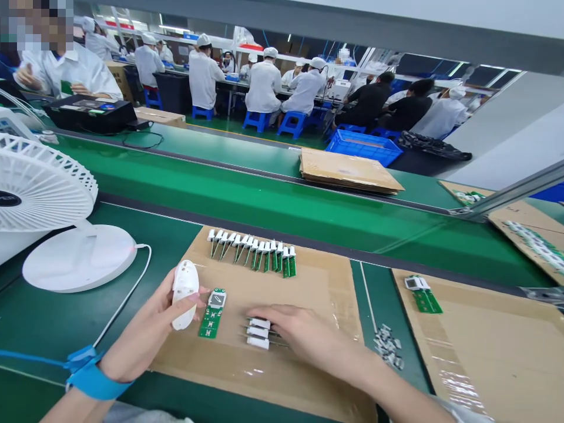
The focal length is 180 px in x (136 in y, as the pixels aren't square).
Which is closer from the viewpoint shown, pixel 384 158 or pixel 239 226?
pixel 239 226

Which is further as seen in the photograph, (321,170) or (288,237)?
(321,170)

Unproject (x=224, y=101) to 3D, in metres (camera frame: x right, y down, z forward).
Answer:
(-1.230, -3.141, 3.749)

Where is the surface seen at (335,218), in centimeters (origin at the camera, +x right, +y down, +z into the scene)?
(15.7, 2.7, 60.7)

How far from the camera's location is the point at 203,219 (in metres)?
0.45

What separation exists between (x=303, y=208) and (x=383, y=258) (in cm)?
26.4

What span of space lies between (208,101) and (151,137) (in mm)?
3261

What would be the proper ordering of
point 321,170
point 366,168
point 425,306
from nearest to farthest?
point 425,306 < point 321,170 < point 366,168

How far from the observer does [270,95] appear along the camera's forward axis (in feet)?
9.04

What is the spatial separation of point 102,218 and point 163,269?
0.23 meters

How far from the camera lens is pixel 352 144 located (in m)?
1.78

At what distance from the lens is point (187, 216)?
43.8 cm

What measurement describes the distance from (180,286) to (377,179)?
30.36 inches

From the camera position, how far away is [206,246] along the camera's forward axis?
38.7cm

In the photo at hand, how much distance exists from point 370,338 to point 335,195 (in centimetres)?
56.8

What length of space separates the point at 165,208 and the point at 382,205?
0.80 metres

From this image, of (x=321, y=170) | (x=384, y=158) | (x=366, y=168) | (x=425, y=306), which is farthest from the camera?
(x=384, y=158)

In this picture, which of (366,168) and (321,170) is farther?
(366,168)

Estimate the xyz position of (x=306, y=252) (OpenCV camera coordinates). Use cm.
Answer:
(5.4, 12.7, 45.2)

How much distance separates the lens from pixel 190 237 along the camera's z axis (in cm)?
39.5

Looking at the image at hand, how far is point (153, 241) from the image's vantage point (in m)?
0.37

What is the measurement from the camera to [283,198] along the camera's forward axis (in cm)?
63.3

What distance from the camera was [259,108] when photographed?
286.5 centimetres
